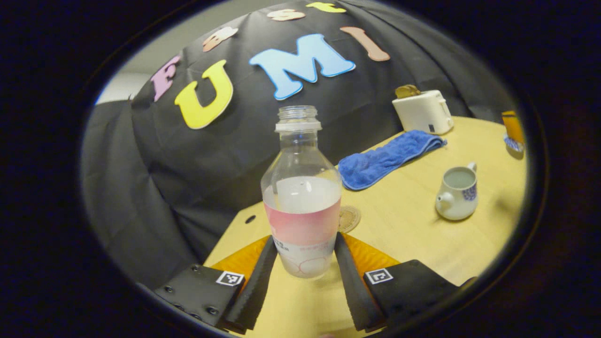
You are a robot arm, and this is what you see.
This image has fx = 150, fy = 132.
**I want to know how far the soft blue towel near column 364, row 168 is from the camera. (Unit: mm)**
about 436 millimeters

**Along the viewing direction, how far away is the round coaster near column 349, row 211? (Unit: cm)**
about 33 centimeters

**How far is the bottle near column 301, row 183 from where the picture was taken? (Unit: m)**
about 0.10 meters

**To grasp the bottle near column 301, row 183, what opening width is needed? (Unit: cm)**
about 6 centimeters

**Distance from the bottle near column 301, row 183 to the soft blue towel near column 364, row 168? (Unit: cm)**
about 39 centimeters

